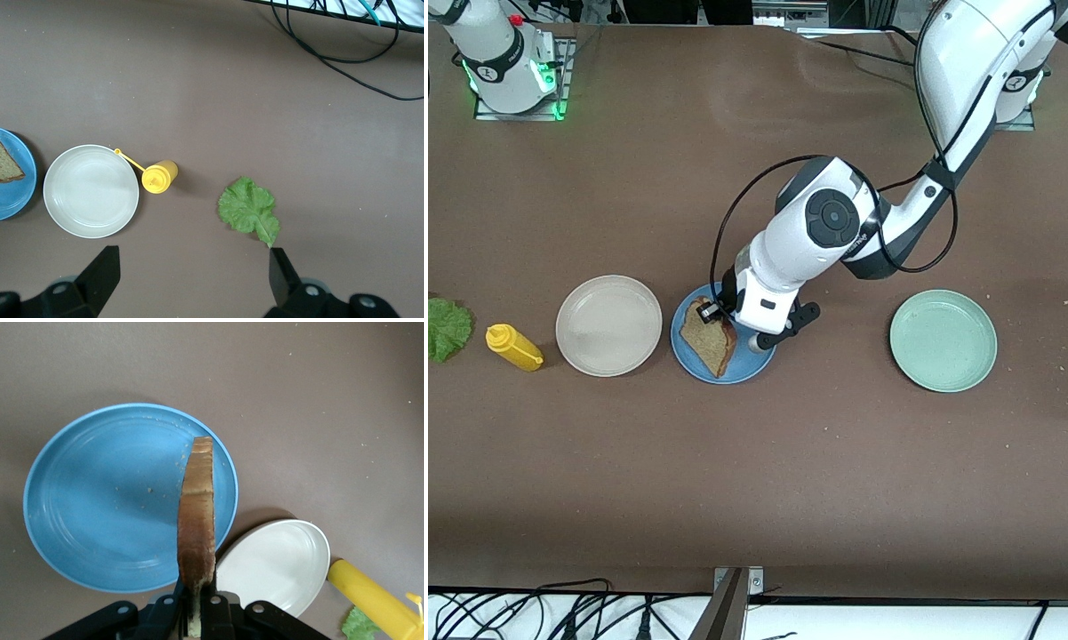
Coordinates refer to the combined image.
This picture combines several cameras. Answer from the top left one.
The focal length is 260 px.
### whats the distance gripper tips -> the lettuce at [250, 209]
(Unit: cm) Roughly is fine. Leave out the unit.
41

